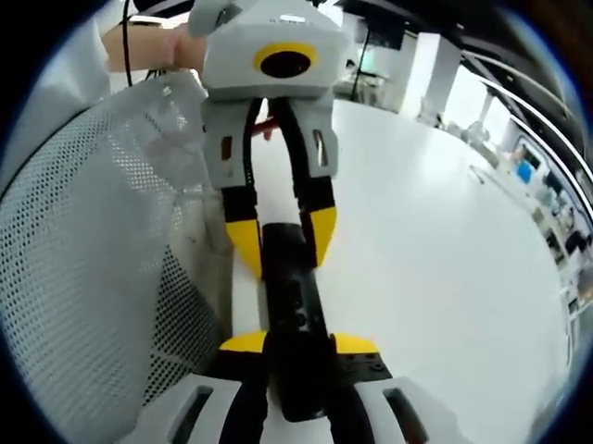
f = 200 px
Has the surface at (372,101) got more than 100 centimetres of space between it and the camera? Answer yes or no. yes
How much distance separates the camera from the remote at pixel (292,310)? 12.1 centimetres
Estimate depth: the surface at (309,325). 11.5 centimetres
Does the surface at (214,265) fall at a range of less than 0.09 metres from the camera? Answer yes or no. no
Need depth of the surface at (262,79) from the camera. 7.9 centimetres
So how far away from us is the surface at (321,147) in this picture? 13.1 centimetres
